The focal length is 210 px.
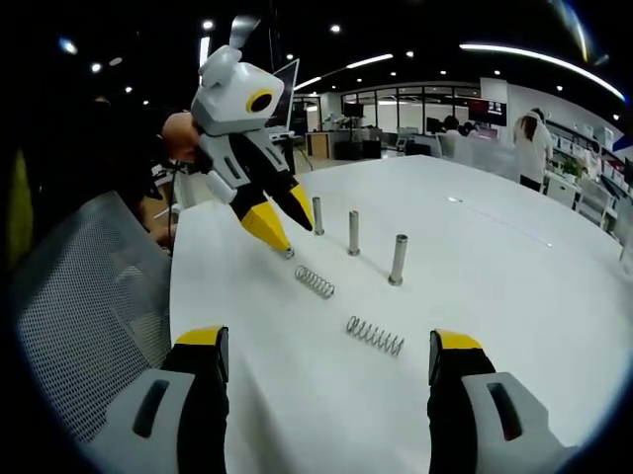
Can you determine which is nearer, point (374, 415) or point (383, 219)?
point (374, 415)

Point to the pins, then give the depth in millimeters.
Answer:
(353, 232), 261 millimeters

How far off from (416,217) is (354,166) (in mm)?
471

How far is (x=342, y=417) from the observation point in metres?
0.108

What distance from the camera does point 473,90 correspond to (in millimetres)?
3111

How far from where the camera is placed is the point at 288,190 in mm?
206

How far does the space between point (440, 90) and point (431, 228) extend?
19.270 ft

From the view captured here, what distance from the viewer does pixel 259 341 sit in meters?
0.170

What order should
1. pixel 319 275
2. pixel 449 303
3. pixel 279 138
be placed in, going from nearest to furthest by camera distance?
pixel 449 303
pixel 319 275
pixel 279 138

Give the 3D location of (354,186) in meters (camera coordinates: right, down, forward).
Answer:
(0.079, -0.146, 0.537)

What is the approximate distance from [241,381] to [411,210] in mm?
390

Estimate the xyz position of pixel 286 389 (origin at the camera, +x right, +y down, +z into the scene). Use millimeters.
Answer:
(-29, 114, 130)

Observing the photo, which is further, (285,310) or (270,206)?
(285,310)

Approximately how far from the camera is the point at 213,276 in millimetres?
255

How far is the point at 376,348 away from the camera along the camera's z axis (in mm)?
157

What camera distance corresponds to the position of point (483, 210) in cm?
37.6

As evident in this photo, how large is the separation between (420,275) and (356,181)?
0.408 metres

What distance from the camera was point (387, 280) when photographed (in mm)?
228
